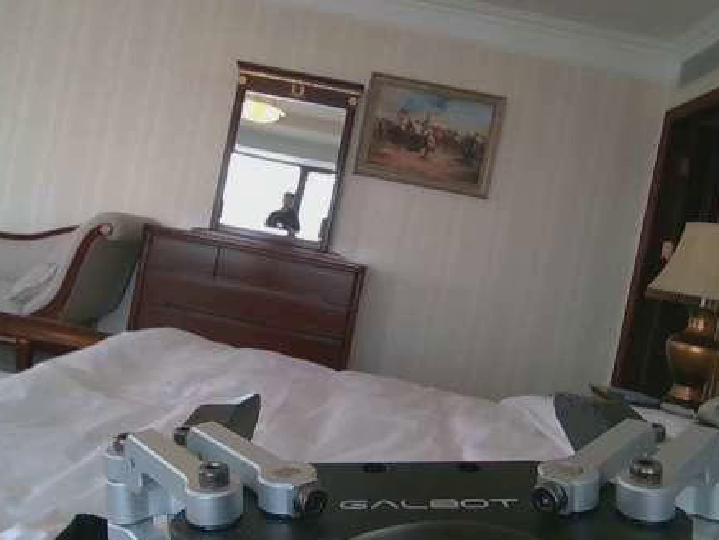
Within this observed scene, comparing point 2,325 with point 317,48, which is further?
point 317,48

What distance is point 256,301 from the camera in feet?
10.77

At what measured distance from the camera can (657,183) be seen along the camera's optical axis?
3.57 metres

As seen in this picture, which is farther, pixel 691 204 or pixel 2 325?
pixel 691 204

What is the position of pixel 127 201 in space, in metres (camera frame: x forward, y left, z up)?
(3.729, 1.331, 0.397)

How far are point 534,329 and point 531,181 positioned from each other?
2.817 ft

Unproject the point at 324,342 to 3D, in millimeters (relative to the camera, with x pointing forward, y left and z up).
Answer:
(3282, 177, -362)

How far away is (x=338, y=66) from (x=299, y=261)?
4.013ft

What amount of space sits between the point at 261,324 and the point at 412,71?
1683 millimetres

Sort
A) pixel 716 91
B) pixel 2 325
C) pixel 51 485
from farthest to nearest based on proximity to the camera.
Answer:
pixel 716 91 → pixel 2 325 → pixel 51 485

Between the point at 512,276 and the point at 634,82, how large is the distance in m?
1.33

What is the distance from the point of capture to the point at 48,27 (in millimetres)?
3694

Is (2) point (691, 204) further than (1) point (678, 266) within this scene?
Yes

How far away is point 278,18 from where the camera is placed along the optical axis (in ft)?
12.13

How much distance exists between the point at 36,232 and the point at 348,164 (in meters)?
1.83

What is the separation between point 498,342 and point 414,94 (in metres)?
1.51

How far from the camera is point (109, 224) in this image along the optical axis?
302.8cm

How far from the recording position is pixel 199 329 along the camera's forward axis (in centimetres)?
328.4

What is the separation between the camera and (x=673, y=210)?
11.644 ft

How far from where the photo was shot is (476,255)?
3741 millimetres

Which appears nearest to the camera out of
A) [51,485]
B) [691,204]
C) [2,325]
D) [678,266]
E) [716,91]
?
[51,485]

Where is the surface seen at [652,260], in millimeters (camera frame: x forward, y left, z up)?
(3579, -1640, 56)

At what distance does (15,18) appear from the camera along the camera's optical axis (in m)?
3.69
